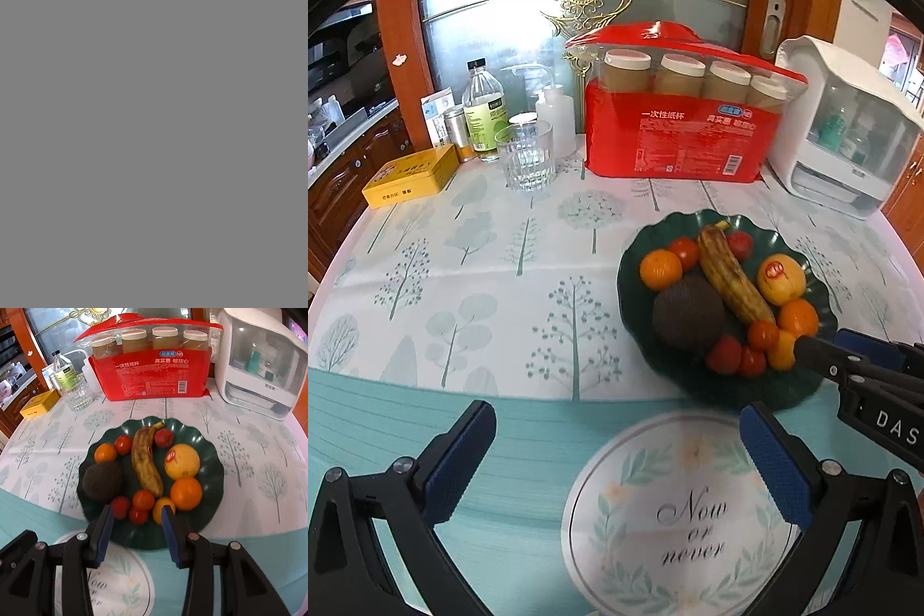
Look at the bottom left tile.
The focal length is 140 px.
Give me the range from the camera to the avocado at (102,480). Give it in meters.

about 0.193 meters

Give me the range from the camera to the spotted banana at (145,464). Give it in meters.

about 0.212 meters

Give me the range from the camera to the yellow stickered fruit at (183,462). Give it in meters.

about 0.192 meters

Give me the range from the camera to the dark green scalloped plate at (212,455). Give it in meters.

about 0.219 meters

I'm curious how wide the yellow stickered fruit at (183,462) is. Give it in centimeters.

about 5.3 centimeters

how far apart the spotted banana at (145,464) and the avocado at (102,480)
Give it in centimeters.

about 6.6 centimeters

